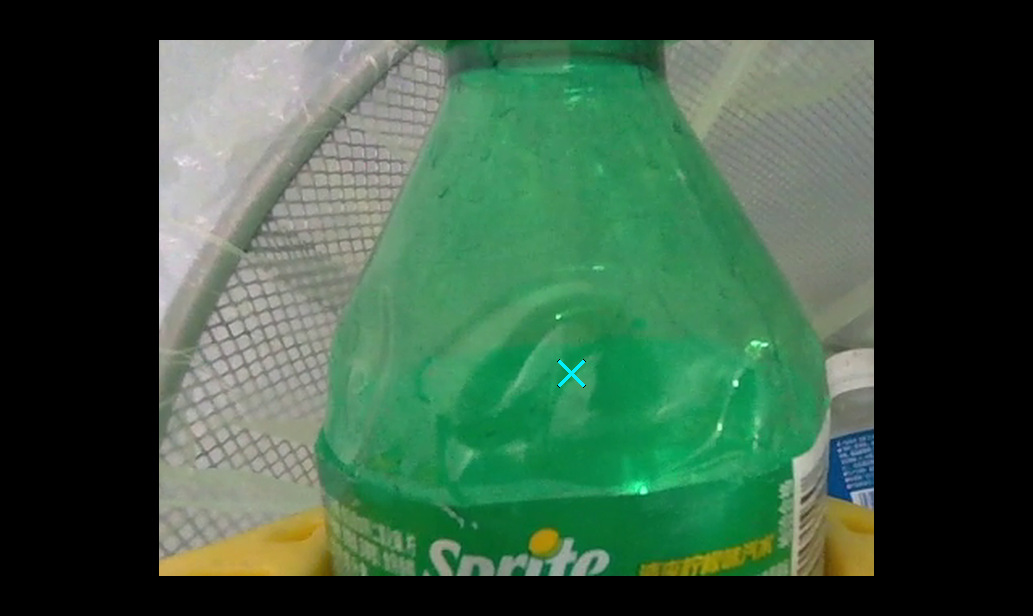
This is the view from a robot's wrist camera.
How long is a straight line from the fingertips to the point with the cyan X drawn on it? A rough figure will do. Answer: Estimated at 4 cm.
